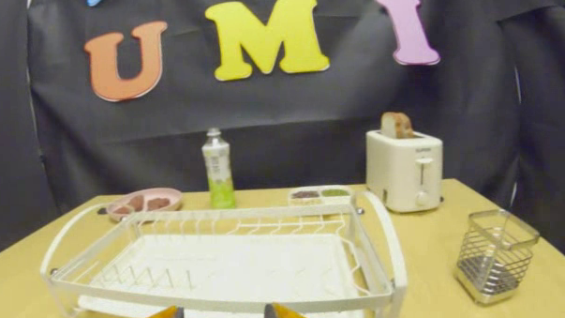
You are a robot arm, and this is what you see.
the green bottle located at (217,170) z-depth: 67 centimetres.
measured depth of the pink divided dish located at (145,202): 73 centimetres.
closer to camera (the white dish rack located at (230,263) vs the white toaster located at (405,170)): The white dish rack.
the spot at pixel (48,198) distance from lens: 85 centimetres.
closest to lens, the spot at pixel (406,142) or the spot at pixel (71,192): The spot at pixel (406,142).
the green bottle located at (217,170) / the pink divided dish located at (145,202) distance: 24 centimetres.
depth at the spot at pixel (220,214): 51 centimetres.
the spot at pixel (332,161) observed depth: 91 centimetres.
